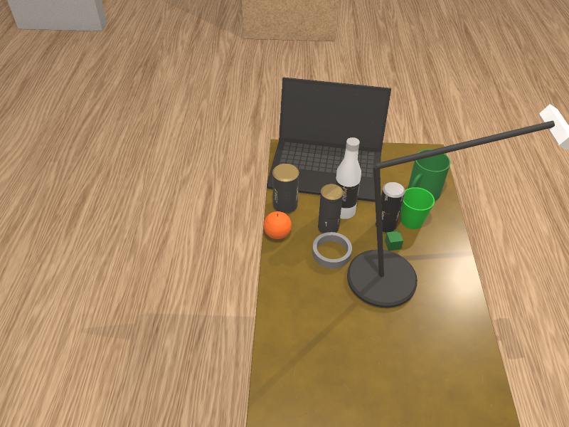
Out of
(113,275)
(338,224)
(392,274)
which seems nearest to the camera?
(392,274)

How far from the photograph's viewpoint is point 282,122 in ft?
5.04

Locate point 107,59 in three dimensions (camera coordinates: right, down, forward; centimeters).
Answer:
(-103.1, -89.4, 304.7)

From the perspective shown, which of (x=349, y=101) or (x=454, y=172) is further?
(x=454, y=172)

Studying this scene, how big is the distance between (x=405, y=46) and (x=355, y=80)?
0.51 metres

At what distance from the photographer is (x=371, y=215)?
4.499ft

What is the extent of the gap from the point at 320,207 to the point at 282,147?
33.5cm

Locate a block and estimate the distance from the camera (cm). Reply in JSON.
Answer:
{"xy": [393, 240], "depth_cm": 126.9}

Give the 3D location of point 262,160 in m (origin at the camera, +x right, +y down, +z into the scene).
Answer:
(-0.104, -0.247, 2.445)

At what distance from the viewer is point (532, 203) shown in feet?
7.44

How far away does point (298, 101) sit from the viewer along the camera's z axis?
149.9 cm

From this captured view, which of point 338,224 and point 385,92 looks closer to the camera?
point 338,224

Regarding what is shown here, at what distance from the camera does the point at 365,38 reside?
10.650 feet

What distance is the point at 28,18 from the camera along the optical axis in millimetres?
3228

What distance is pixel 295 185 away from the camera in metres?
1.31

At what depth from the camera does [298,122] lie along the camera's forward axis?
1.53 metres

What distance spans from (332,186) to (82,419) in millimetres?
1072

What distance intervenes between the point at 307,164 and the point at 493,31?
2.44 meters
